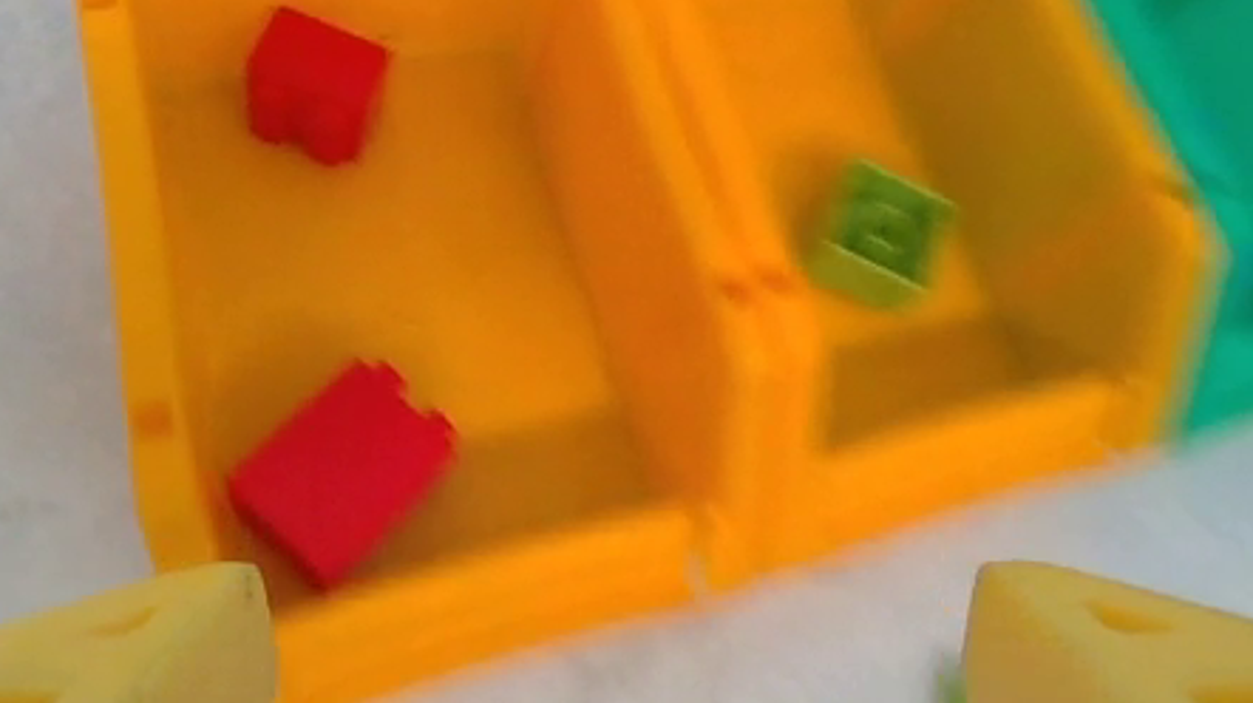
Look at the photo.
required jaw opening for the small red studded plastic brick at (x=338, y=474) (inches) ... 1.5
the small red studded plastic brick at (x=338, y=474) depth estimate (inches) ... 9.3
